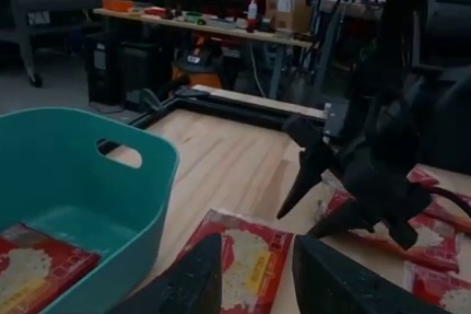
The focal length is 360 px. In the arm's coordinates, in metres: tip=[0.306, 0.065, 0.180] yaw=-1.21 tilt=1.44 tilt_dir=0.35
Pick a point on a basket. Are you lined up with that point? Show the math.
Basket: pixel (9, 177)
Spot straight below the gripper: below the image
Offset right in the image ≈ -0.220 m
Offset up in the image ≈ 0.227 m
Image right, in the arm's axes = (cos(yaw), sin(yaw)) = (cos(-1.21), sin(-1.21)) = (0.353, -0.936)
Image up, in the arm's axes = (-sin(yaw), cos(yaw)) = (0.936, 0.353)
Move = offset right · image right + offset up · image up = -0.220 · (0.353, -0.936) + 0.227 · (0.936, 0.353) = (0.135, 0.286) m
Target = tip + move = (0.306, 0.065) + (0.135, 0.286) = (0.441, 0.351) m
Length of the move = √(0.135² + 0.286²) = 0.316 m
Lined up (within 0.02 m)? 0.316 ≥ 0.02, so no
